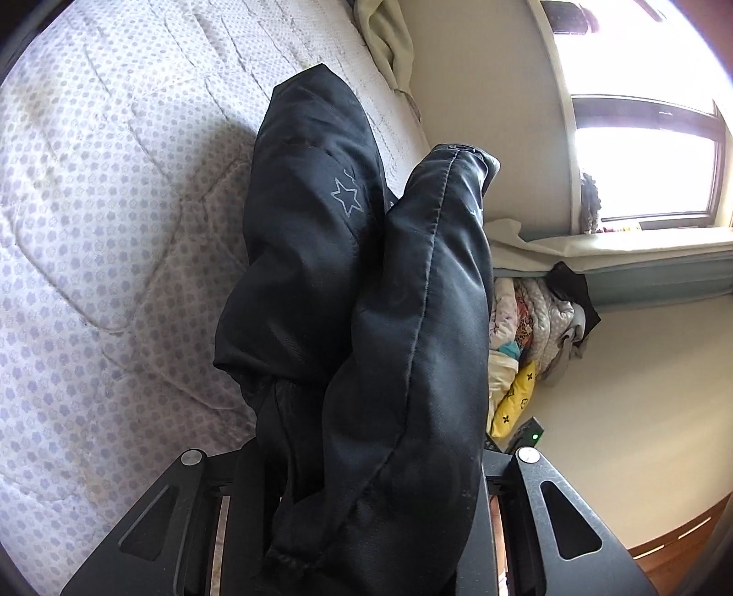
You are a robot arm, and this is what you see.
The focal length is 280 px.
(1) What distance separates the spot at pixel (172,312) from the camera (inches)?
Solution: 4.0 inches
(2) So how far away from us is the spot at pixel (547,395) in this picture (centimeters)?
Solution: 106.9 centimeters
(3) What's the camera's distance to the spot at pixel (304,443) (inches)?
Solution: 2.7 inches
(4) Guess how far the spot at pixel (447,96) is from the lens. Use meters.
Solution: 0.630 meters
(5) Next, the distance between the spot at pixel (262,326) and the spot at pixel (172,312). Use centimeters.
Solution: 5.2 centimeters
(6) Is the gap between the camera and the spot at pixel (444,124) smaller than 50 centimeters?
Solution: no
